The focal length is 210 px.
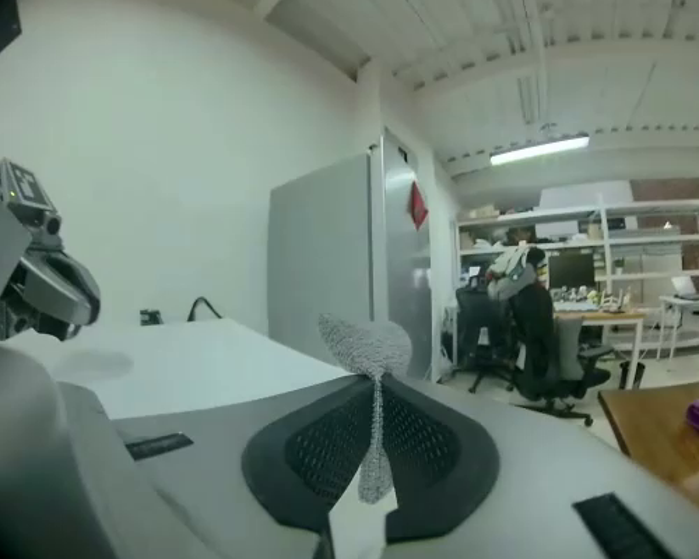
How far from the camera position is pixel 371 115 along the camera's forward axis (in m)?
1.379

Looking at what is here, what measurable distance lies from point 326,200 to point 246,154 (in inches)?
24.82

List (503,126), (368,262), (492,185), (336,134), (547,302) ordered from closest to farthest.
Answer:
1. (368,262)
2. (547,302)
3. (336,134)
4. (503,126)
5. (492,185)

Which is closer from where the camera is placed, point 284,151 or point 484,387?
point 284,151

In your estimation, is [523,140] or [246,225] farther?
[523,140]

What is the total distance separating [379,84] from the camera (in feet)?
4.282

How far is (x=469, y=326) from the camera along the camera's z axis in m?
1.735

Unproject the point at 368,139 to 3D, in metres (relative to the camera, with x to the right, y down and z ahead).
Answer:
(0.119, -1.066, 1.407)

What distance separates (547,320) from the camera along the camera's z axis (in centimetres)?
83.6

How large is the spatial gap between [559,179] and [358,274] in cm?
380.5

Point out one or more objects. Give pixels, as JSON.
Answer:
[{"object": "small grey mesh cloth", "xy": [366, 347]}]

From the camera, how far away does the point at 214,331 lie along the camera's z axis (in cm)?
38.1

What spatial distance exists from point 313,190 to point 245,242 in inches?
18.22

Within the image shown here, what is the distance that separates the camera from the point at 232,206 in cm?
93.2

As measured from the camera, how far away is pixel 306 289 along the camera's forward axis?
78.1cm

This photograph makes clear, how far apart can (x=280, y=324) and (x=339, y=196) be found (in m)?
0.577

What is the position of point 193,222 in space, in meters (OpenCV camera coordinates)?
(-0.686, -0.235, 0.814)

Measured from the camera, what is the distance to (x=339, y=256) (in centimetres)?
68.1
